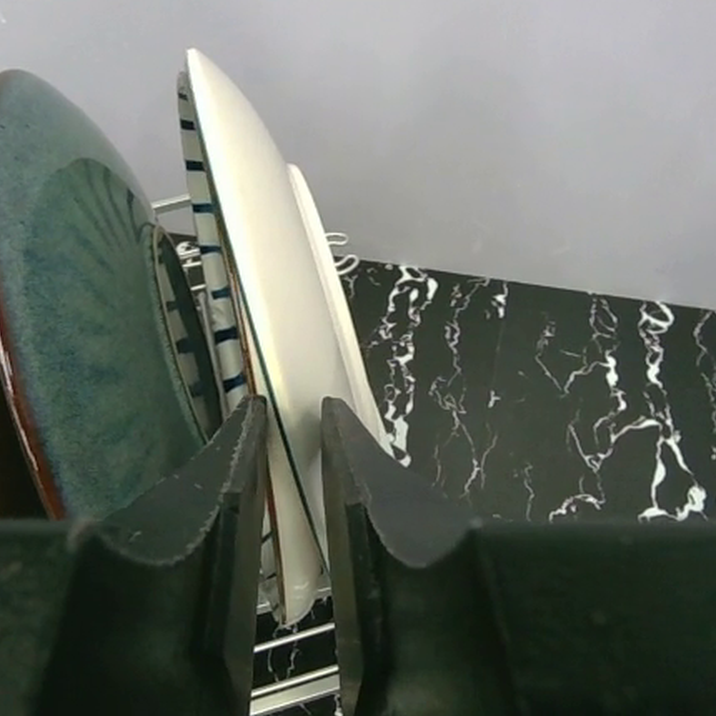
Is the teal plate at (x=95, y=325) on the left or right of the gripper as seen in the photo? Left for the teal plate at (x=95, y=325).
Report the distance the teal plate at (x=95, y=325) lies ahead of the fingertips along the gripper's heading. About 1.0 inches along the axis.
